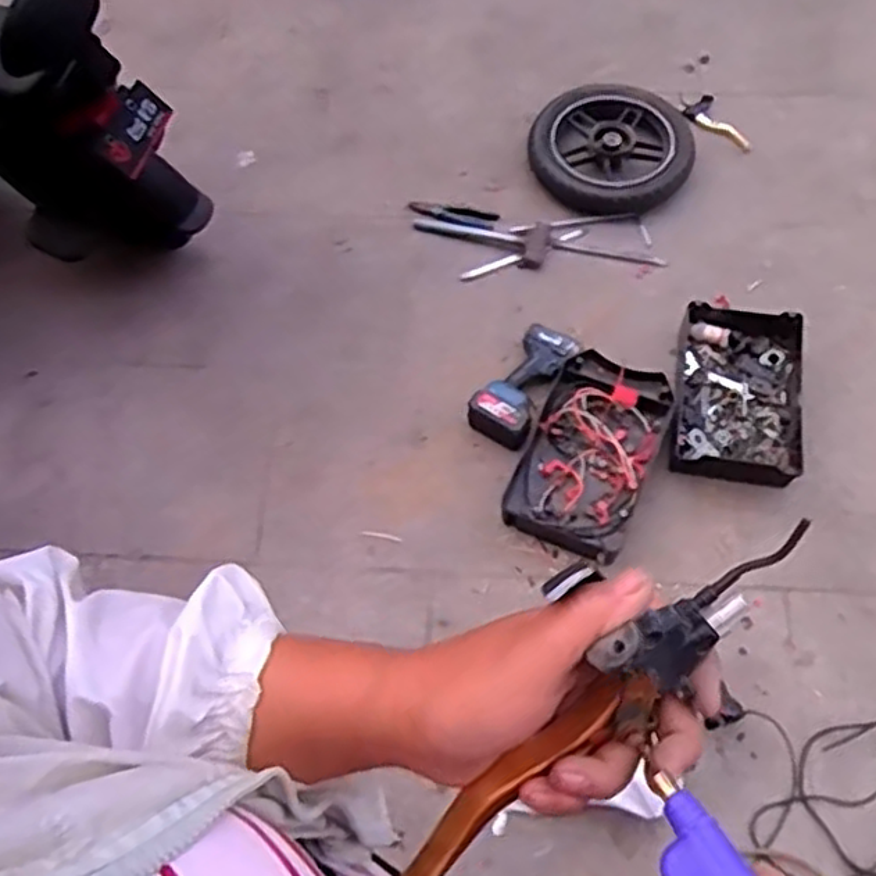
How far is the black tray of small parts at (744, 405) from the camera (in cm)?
150.0
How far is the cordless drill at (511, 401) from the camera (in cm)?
151.0
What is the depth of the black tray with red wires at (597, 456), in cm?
145.0
